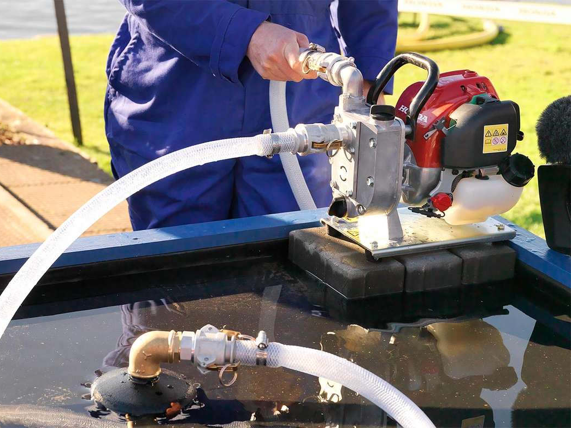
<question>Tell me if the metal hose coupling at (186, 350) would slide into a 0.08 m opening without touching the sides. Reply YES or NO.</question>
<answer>YES.</answer>
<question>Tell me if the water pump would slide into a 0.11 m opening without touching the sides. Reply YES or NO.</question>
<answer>NO.</answer>
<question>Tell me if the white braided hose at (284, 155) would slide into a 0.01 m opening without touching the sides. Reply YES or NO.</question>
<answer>NO.</answer>
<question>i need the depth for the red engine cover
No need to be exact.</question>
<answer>1.7 m.</answer>
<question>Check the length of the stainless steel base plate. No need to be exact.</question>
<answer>0.3 m.</answer>
